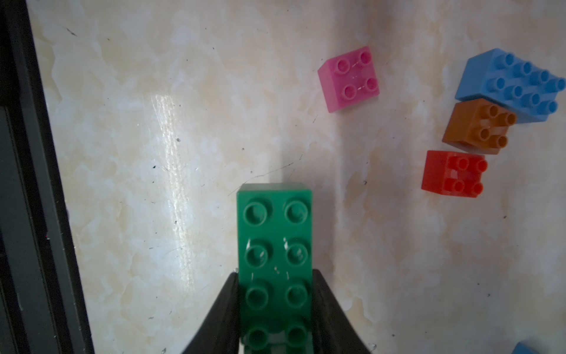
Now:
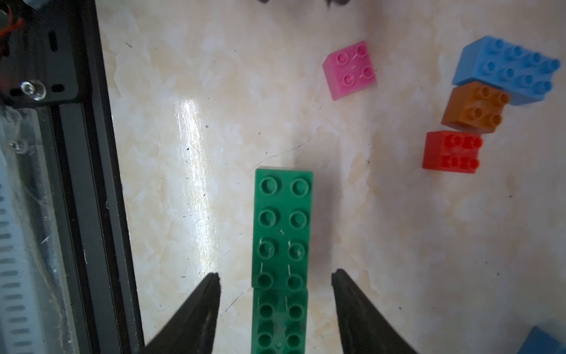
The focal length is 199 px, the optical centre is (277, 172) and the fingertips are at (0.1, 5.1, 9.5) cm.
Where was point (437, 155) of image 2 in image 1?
[439, 177]
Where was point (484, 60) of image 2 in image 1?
[493, 76]
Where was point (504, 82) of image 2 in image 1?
[511, 100]
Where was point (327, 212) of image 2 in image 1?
[320, 238]
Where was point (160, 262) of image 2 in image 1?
[121, 302]
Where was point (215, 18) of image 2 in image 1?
[187, 6]
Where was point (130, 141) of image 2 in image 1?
[77, 157]
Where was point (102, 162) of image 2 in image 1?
[39, 184]
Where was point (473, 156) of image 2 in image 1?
[477, 180]
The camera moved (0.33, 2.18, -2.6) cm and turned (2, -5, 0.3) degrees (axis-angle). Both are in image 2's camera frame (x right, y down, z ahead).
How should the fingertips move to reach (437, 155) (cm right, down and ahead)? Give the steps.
Same point in image 1: (439, 177)
Lens distortion: small
Without the rotation = (439, 177) rotated by (-2, 5, -0.3) degrees = (470, 184)
Parallax in x = 470 - 437 = 33 px
Pixels from centre = 470 - 277 = 193 px
Depth = (focal length * move right - pixels from centre * move ahead) / parallax = (199 * 0.33 - 193 * (-2.6)) / 33 = (65.67 - (-501.8)) / 33 = 567.47 / 33 = 17.2 cm
Right of the camera = (x - centre x) * depth / focal length = (437 - 277) * 17.2 / 199 = 13.8 cm
Down from the camera = (y - centre y) * depth / focal length = (155 - 172) * 17.2 / 199 = -1.5 cm
Offset = (right, down, depth) - fingertips = (13.8, -1.5, 17.2) - (0.1, 5.1, 9.5) = (13.7, -6.6, 7.7) cm
Between the fingers? no
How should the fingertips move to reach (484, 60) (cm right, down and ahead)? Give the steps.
Same point in image 1: (493, 76)
Lens distortion: small
Without the rotation = (493, 76) rotated by (-2, 5, -0.3) degrees = (530, 73)
Parallax in x = 530 - 484 = 46 px
Pixels from centre = 530 - 277 = 253 px
Depth = (focal length * move right - pixels from centre * move ahead) / parallax = (199 * 0.33 - 253 * (-2.6)) / 46 = (65.67 - (-657.8)) / 46 = 723.47 / 46 = 15.7 cm
Right of the camera: about 16.5 cm
Down from the camera: about -8.3 cm
Offset = (right, down, depth) - fingertips = (16.5, -8.3, 15.7) - (0.1, 5.1, 9.5) = (16.4, -13.4, 6.2) cm
Between the fingers? no
